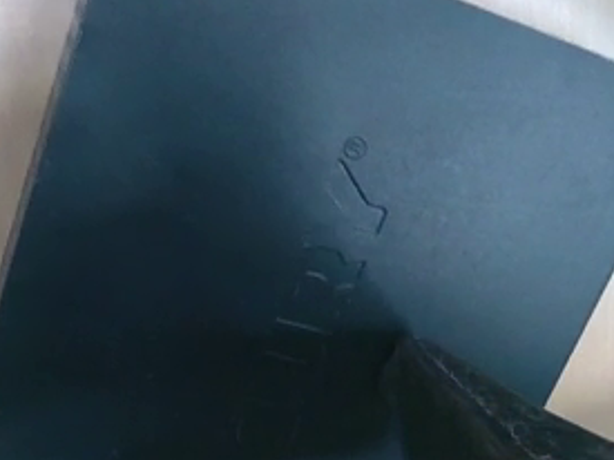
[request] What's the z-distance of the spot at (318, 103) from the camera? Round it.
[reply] about 13 cm
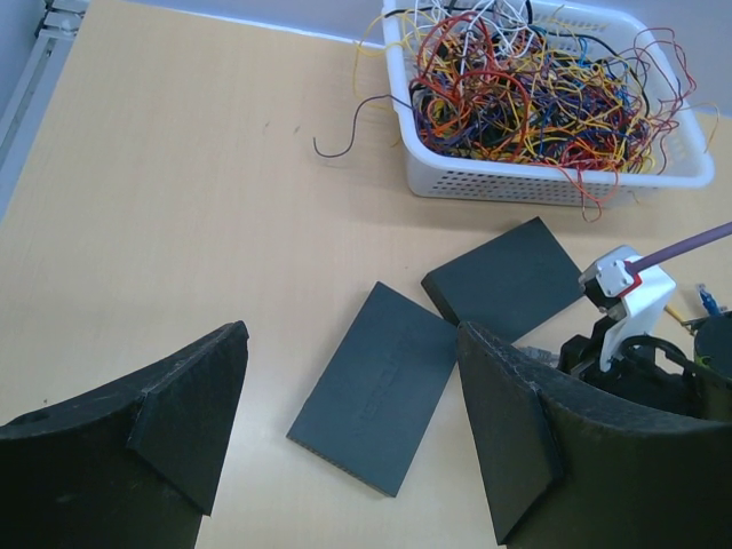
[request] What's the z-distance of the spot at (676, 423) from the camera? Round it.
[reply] about 6 cm
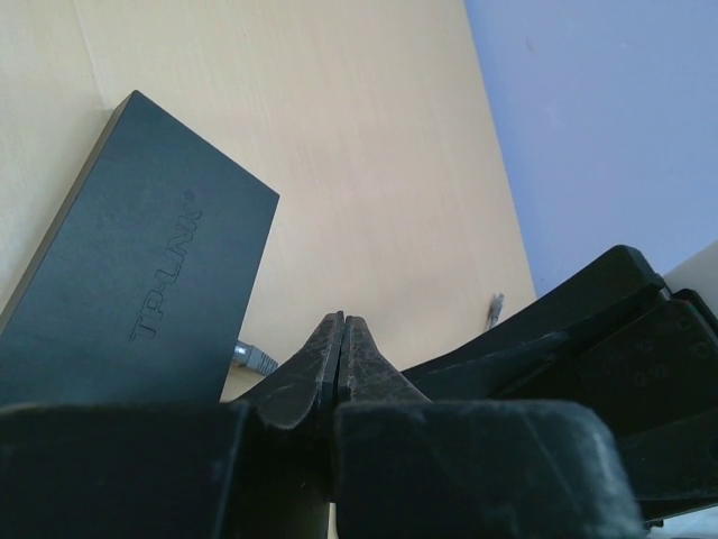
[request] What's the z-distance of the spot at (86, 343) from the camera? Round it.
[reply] about 18 cm
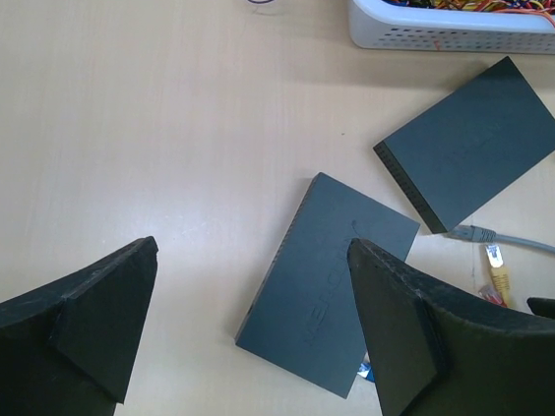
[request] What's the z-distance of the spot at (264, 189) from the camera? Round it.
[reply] about 35 cm
